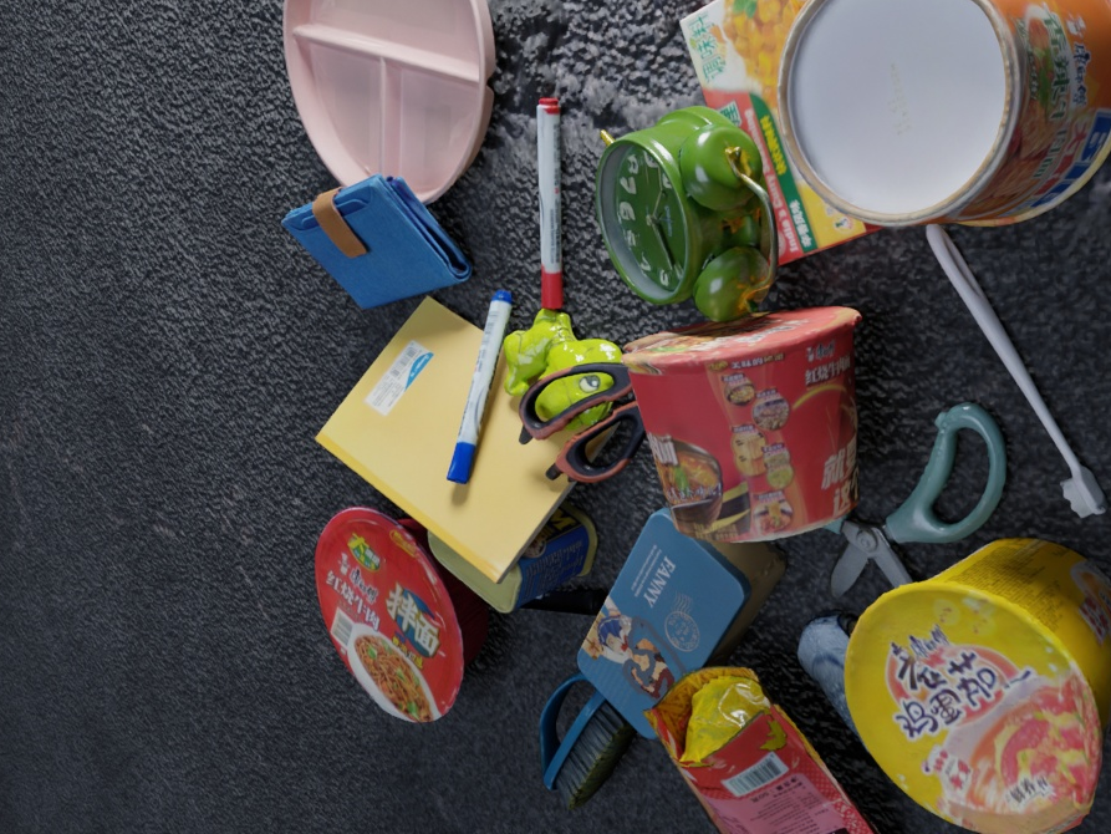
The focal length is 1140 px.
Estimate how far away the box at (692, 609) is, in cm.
78.6
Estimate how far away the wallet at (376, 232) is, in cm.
88.3
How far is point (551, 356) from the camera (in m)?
0.80
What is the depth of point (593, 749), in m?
0.86
